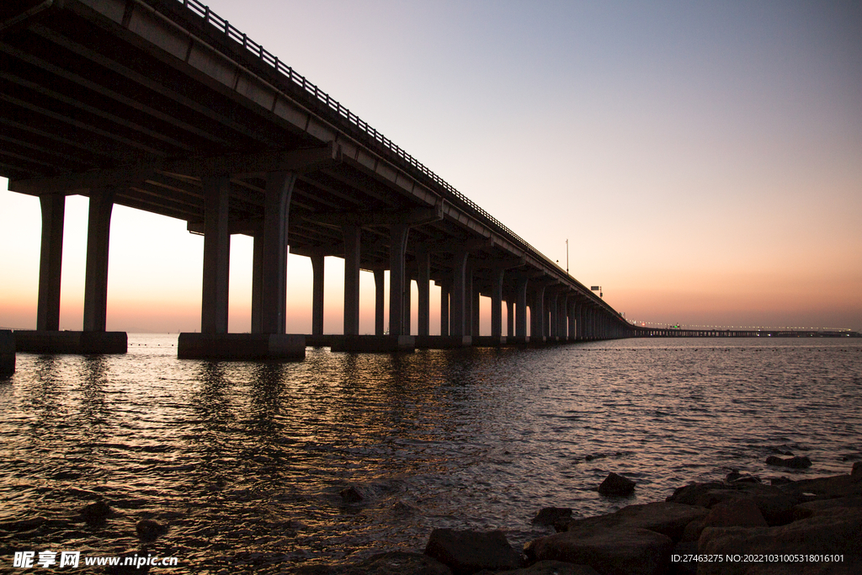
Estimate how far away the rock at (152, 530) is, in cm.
609.0
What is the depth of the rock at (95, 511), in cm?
654.3
